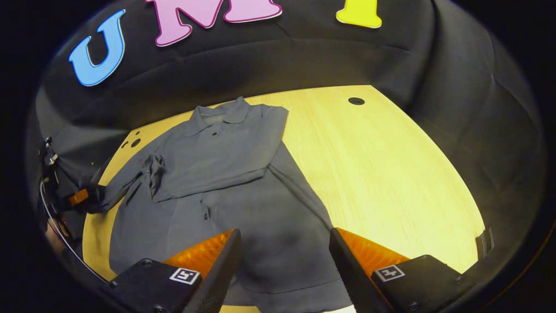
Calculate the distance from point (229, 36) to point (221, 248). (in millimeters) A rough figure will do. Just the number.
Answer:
520
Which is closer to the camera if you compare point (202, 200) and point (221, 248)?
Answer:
point (221, 248)
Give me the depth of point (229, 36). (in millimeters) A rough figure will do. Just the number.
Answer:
356
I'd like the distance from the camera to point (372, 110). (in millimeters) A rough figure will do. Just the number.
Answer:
453
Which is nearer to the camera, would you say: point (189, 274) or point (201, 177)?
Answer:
point (189, 274)
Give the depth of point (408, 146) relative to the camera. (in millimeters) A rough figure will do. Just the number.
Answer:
327
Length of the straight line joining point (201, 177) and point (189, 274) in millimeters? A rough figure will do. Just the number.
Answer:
297
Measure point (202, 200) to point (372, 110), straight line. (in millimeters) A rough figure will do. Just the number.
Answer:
515
